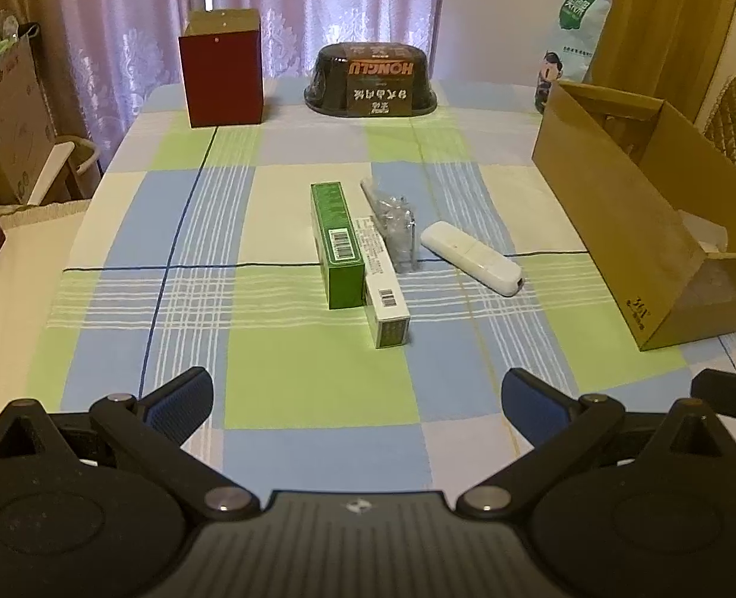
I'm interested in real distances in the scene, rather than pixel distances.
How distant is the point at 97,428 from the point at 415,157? about 53.7 centimeters
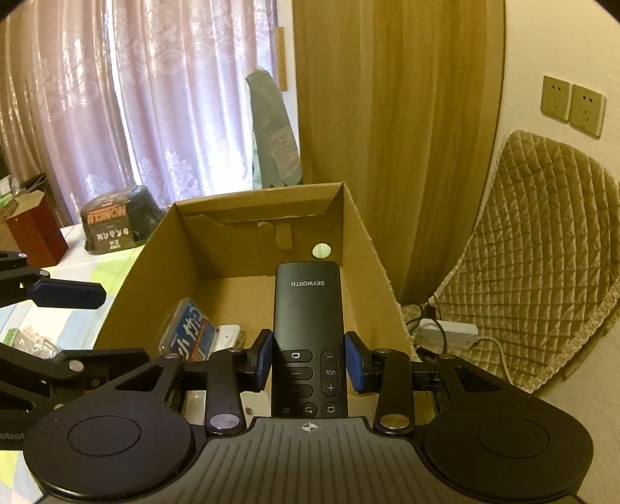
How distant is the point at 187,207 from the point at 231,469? about 33.1 centimeters
